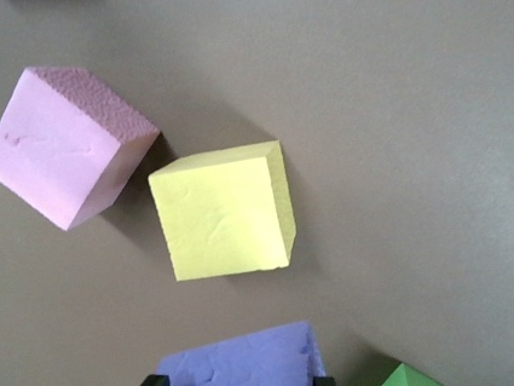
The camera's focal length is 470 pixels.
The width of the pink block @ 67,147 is 7.8 cm.
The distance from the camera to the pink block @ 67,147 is 24.2 cm.
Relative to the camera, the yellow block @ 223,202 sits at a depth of 24.1 cm.
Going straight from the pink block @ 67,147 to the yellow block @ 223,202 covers 8.6 cm.
